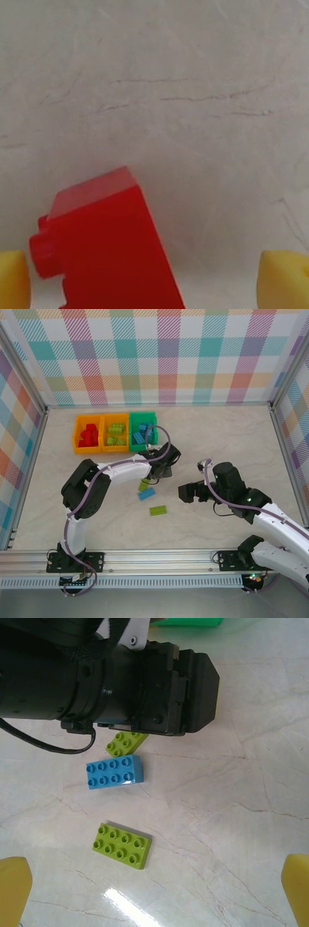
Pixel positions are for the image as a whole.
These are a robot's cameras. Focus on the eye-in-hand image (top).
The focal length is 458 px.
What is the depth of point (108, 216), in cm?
8.5
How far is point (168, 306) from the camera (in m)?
0.09
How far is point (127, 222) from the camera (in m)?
0.09
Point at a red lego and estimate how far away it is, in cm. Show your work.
Pixel: (115, 281)
Edges: (63, 289), (163, 250)
Span in the image = sqrt((163 - 63)^2 + (289 - 250)^2) = 107 px
True span ≈ 2.0 cm
Distance from the camera = focal length * true span / span in the image = 458 * 2.0 / 107 = 8.6 cm
